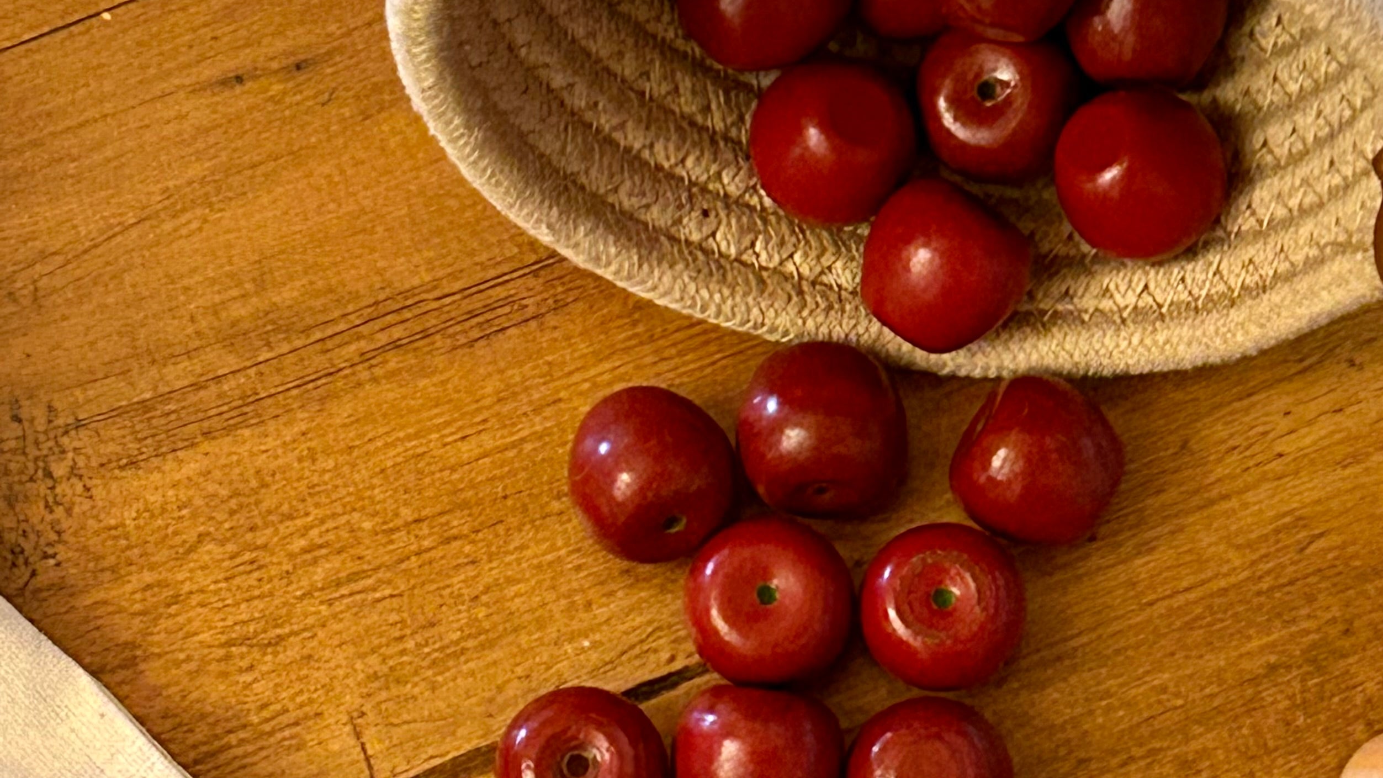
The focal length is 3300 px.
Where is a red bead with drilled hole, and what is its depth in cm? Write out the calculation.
Pixel: (1038, 462)
Endpoints: (958, 496), (1116, 431)
Span in pixels = √((1116 - 958)² + (496 - 431)²) = 171 px
Real span ≈ 2.2 cm
Depth = focal length × real span / span in pixels = 3300 × 2.2 / 171 = 42.5 cm
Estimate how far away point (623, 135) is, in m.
0.441
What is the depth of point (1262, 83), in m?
0.428
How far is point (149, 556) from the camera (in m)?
0.457
